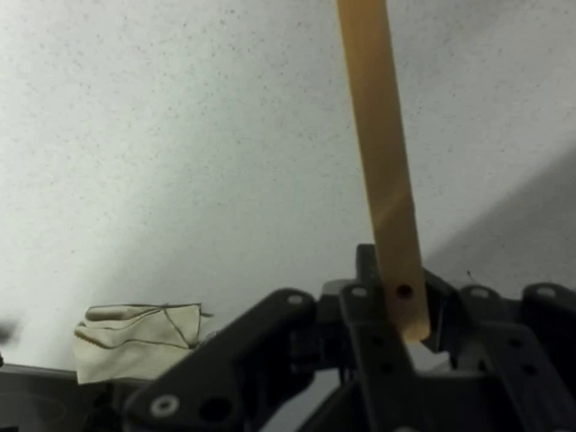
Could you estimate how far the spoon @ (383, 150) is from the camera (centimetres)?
11.5 centimetres or so.
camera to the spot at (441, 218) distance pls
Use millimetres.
Maybe 477 millimetres.
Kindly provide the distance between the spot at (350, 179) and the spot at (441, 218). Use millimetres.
Roughly 128 millimetres in a straight line.
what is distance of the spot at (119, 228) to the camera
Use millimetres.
Somewhere near 438 millimetres.
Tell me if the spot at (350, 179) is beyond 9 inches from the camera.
Yes.
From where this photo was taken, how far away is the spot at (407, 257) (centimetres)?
The camera is 12.4 centimetres from the spot at (407, 257).
